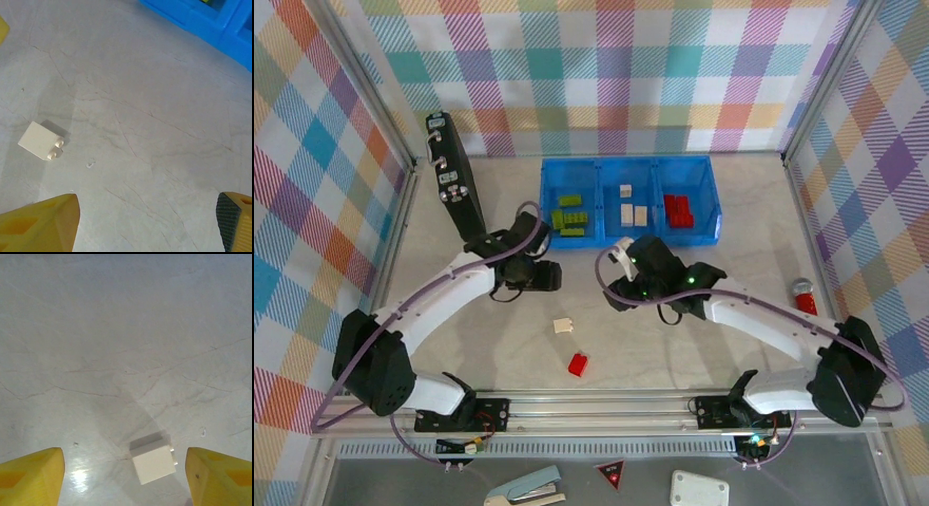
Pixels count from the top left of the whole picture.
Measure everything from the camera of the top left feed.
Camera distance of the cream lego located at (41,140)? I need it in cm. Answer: 23 cm
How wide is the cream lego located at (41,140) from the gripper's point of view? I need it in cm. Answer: 3 cm
